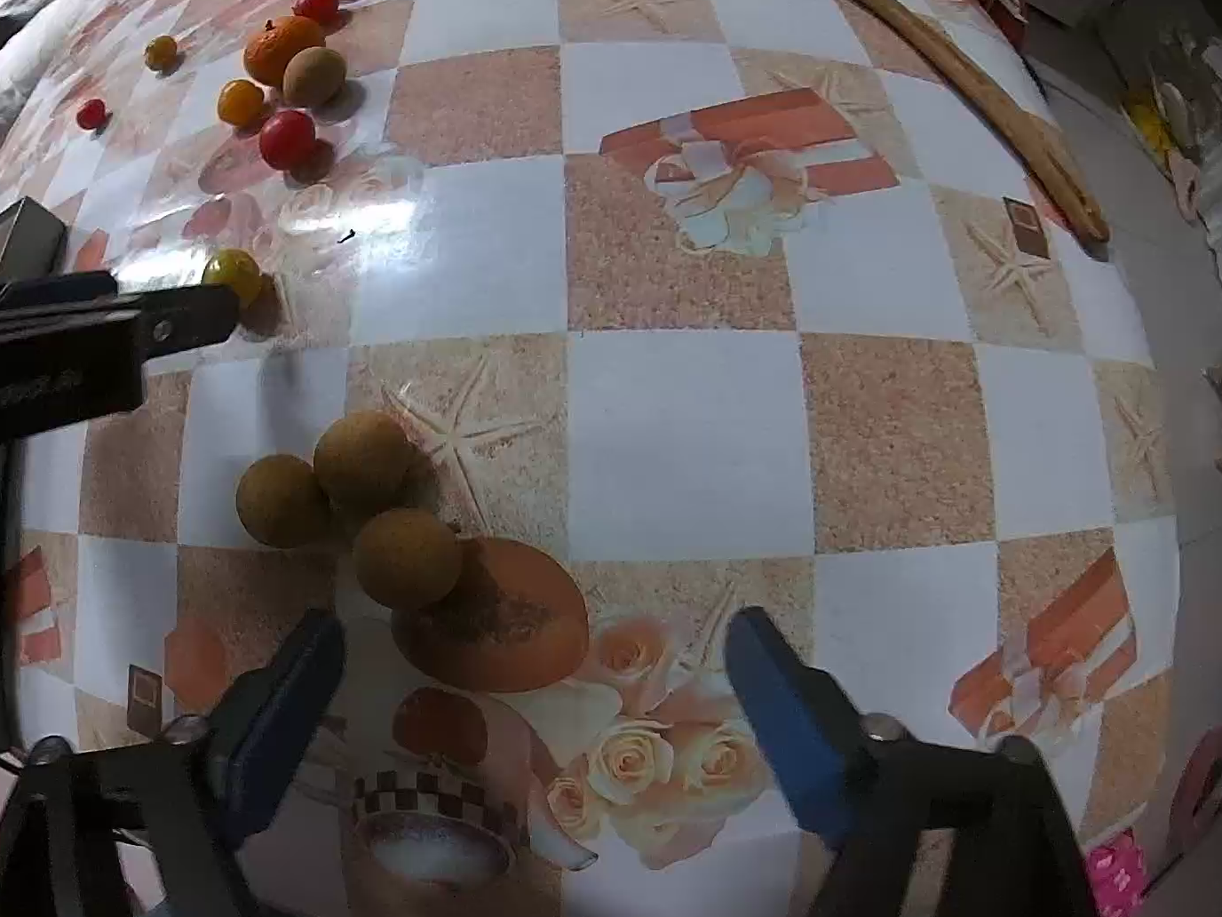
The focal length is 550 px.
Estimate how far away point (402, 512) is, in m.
0.131
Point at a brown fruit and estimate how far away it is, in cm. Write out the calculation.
Position in the image: (405, 552)
Opposite edges: (358, 577), (456, 539)
Apparent size = √((456 − 358)² + (577 − 539)²) = 105 px
Actual size ≈ 2.6 cm
Distance = focal length × actual size / apparent size = 550 × 2.6 / 105 = 13.6 cm
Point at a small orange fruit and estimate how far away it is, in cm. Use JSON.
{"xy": [281, 38], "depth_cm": 15.6}
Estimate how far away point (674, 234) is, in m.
0.148
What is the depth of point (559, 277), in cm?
15.1
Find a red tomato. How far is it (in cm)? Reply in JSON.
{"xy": [287, 139], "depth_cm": 15.7}
